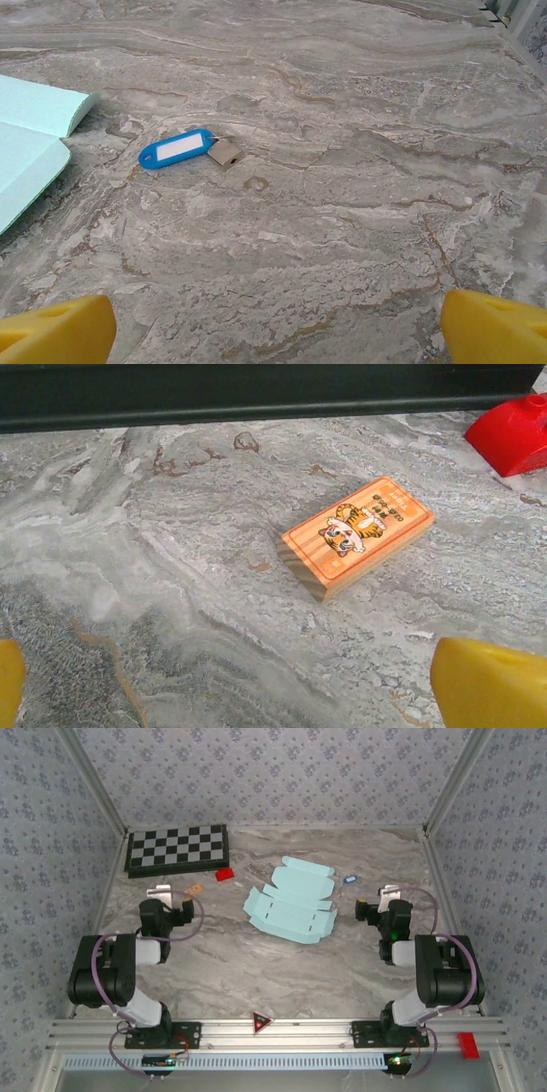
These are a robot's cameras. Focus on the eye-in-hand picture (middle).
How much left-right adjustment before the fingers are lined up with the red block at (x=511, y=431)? Right 13.9 centimeters
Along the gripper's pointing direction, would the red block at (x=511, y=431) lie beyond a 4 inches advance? Yes
